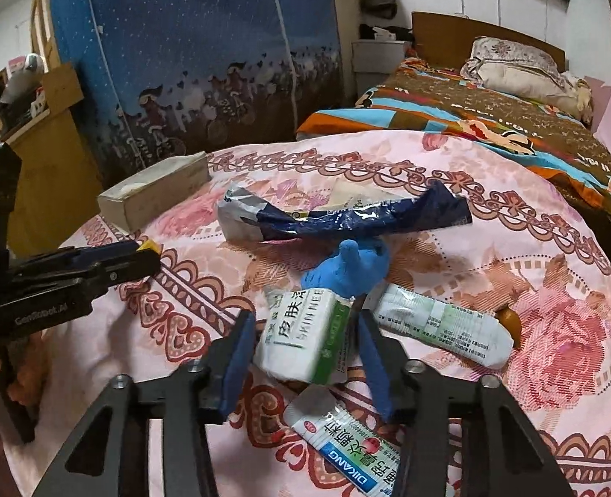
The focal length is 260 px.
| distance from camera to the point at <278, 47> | 89.3 centimetres |
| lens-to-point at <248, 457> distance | 8.3 centimetres |
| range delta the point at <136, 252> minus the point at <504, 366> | 5.6 centimetres |
